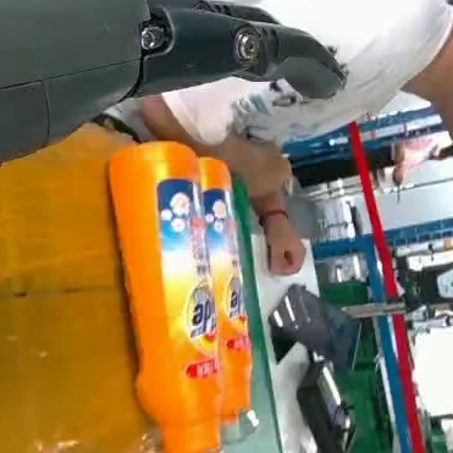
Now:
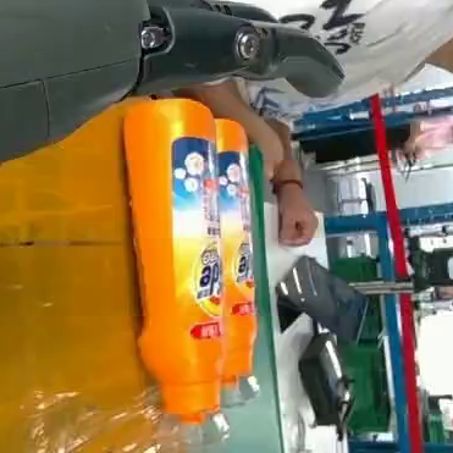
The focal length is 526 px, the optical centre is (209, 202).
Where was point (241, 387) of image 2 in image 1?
[240, 423]
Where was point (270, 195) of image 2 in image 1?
[257, 227]
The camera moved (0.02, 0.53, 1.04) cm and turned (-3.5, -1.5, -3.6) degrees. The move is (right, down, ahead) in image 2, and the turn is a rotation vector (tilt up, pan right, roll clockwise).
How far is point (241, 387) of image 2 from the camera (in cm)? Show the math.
In image 1: (240, 423)
Lens distortion: small
Without the rotation = (240, 423) rotated by (3.5, 1.5, 3.6) degrees = (240, 388)
Disparity in x = 240 - 241 = -1 px, too small to triangulate
Depth by eye ~ 53.4 cm
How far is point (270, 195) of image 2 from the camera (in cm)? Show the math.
In image 1: (257, 227)
Lens distortion: small
Without the rotation = (257, 227) rotated by (3.5, 1.5, 3.6) degrees = (270, 198)
Disparity in y = 198 - 195 = 3 px, too small to triangulate
Depth by eye ~ 89.5 cm
